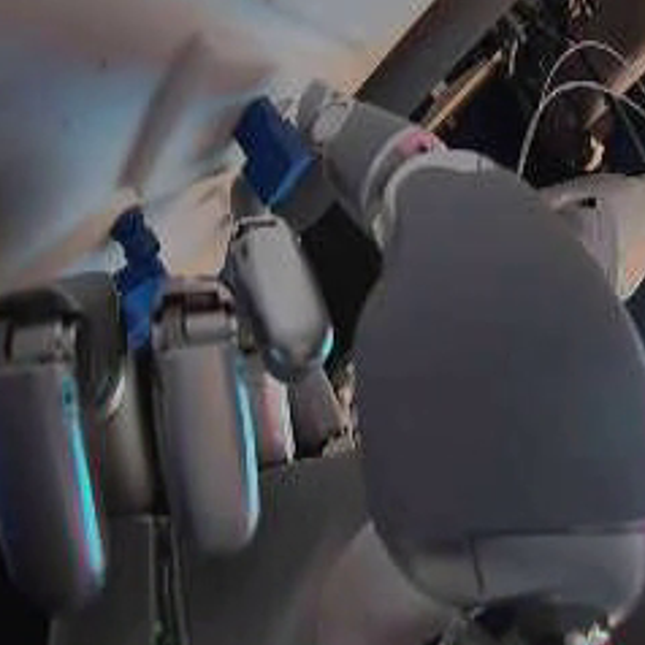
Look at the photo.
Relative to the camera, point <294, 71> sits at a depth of twelve centimetres.
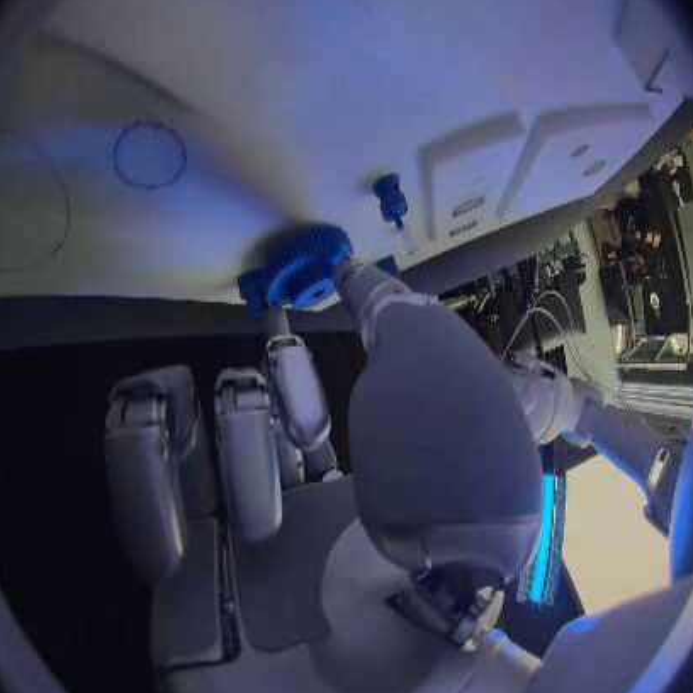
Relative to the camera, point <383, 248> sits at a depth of eighteen centimetres.
